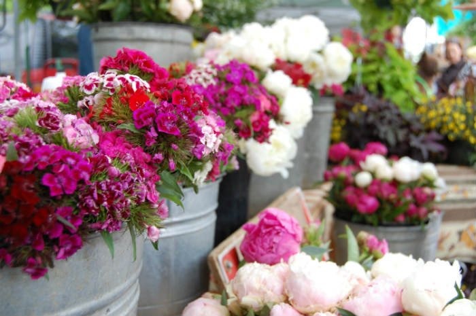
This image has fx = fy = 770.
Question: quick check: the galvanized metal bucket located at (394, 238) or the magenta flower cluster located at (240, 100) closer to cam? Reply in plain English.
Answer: Of the galvanized metal bucket located at (394, 238) and the magenta flower cluster located at (240, 100), the one in front from the camera's view is the magenta flower cluster.

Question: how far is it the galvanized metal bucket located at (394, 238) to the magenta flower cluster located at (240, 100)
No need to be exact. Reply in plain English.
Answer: From the galvanized metal bucket located at (394, 238) to the magenta flower cluster located at (240, 100) it is 0.7 metres.

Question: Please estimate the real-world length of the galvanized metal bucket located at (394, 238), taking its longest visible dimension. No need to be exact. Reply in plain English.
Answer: Measured along its longest side, the galvanized metal bucket located at (394, 238) is about 0.3 metres.

